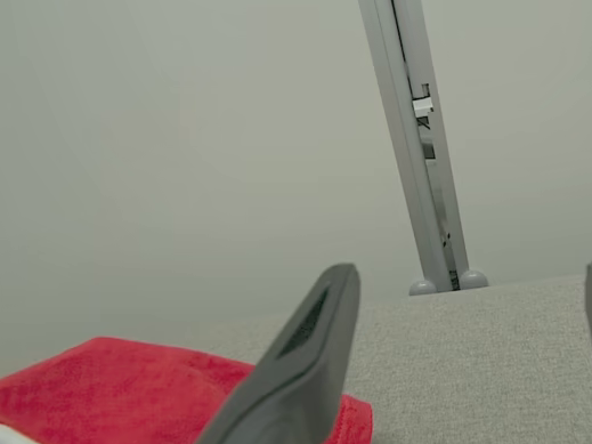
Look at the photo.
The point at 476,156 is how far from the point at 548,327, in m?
0.352 metres
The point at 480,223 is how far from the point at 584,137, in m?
0.176 metres
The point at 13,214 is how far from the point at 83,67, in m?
0.239 metres
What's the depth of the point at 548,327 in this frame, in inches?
14.5 inches
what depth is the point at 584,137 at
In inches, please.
24.6 inches
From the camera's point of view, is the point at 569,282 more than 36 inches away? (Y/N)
N
